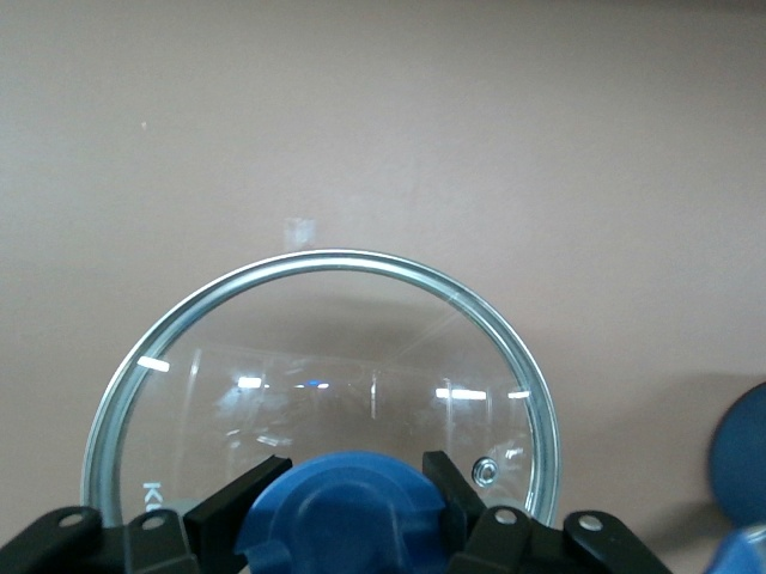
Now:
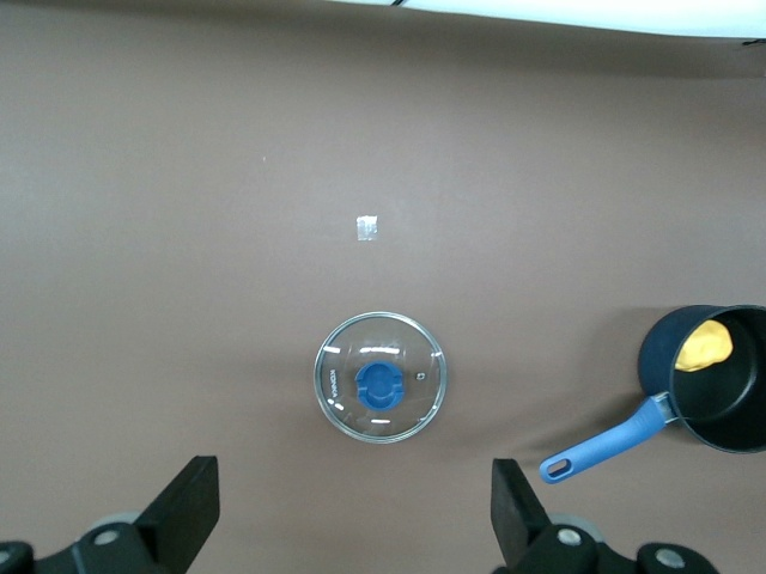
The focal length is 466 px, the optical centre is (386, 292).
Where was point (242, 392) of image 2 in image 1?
hidden
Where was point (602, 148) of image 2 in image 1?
[671, 125]
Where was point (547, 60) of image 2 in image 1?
out of view
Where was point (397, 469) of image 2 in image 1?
out of view
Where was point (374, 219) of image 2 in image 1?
[310, 224]
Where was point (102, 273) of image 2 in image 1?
out of view
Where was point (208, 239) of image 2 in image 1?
[59, 246]
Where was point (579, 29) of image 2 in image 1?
out of view
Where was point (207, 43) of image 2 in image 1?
out of view
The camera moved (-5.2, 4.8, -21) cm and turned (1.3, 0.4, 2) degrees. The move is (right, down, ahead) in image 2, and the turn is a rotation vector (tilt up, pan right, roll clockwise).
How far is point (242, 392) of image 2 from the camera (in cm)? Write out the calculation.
Same point in image 1: hidden, so can't triangulate
Estimated depth ≈ 60.9 cm
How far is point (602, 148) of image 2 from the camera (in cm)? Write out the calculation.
Same point in image 1: (671, 125)
Lens distortion: small
Corrected for the turn = (671, 125) rotated by (-1.3, -0.4, -2) degrees = (659, 128)
Parallax in x = 659 − 602 = 57 px
Pixels from centre = 659 − 386 = 273 px
Depth = (focal length × move right − pixels from centre × move ahead) ÷ parallax = (466 × (-5.2) − 273 × (-21)) ÷ 57 = (-2423.2 − (-5733)) ÷ 57 = 3309.8 ÷ 57 = 58.1 cm
